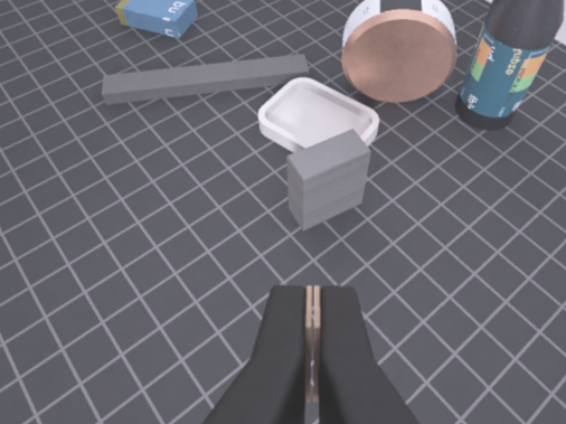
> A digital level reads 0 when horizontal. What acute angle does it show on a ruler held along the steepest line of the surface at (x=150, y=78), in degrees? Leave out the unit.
0
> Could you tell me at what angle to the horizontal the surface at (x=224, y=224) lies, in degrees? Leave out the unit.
0
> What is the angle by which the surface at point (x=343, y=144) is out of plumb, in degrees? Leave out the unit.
90
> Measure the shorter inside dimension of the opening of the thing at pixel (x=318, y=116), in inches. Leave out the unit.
2.1
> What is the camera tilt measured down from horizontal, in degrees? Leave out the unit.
57
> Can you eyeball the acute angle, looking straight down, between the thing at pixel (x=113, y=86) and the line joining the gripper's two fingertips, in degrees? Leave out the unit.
11
